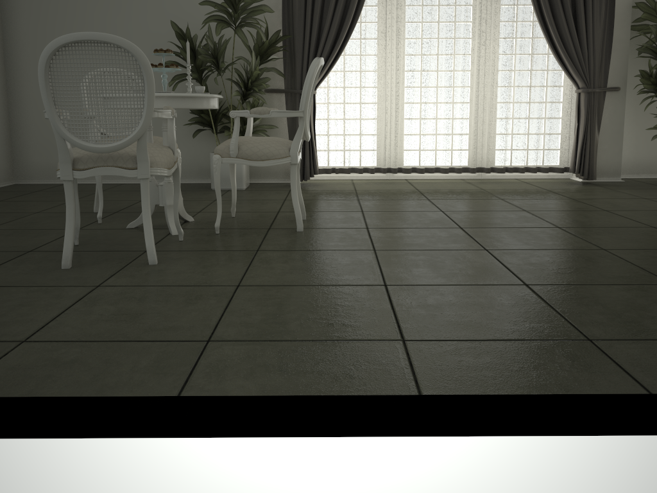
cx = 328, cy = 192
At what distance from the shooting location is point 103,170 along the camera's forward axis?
263 centimetres

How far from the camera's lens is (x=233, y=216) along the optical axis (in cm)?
395

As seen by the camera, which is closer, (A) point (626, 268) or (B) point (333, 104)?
(A) point (626, 268)

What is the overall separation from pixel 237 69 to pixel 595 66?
3.48 m

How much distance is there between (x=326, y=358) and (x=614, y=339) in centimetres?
92

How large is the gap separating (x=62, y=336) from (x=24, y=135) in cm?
483

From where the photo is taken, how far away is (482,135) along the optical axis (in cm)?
590

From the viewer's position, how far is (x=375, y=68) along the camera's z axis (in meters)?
5.72

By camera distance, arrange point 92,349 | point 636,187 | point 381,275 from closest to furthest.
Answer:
1. point 92,349
2. point 381,275
3. point 636,187

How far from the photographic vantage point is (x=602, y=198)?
4.74m

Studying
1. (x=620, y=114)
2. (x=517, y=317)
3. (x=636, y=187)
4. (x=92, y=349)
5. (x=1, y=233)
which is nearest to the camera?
(x=92, y=349)

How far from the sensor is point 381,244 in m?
3.11

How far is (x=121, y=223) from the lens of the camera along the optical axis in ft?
12.3

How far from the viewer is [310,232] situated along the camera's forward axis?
11.2ft

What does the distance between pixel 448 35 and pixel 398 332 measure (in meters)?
4.44

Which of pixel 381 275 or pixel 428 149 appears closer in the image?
pixel 381 275

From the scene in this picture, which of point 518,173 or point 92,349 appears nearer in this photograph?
point 92,349

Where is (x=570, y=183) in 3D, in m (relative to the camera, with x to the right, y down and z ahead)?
(2.46, -0.09, 5.75)

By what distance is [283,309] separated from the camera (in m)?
2.08

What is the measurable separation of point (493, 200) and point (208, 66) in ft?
8.89

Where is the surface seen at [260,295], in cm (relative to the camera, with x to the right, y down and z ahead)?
(-27, 40, 223)

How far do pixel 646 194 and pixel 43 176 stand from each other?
589 cm

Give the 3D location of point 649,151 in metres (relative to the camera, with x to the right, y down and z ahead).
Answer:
(3.52, -0.46, 6.22)
